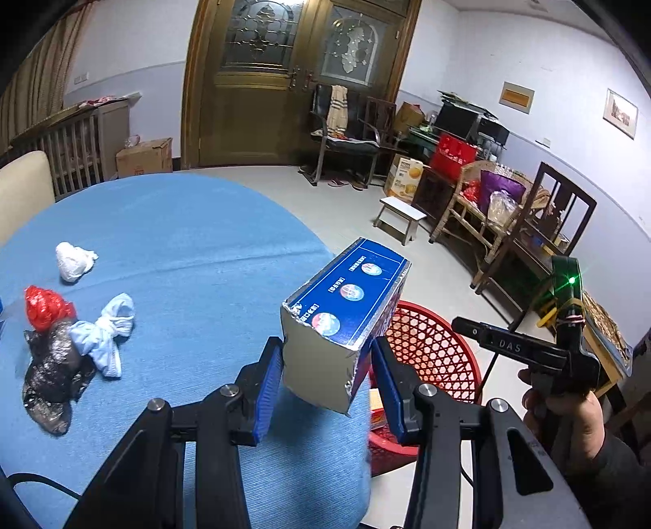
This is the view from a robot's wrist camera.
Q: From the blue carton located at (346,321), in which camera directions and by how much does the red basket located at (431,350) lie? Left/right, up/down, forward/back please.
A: Right by 17 centimetres, down by 10 centimetres and forward by 27 centimetres
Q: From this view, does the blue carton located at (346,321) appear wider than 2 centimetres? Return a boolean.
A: True
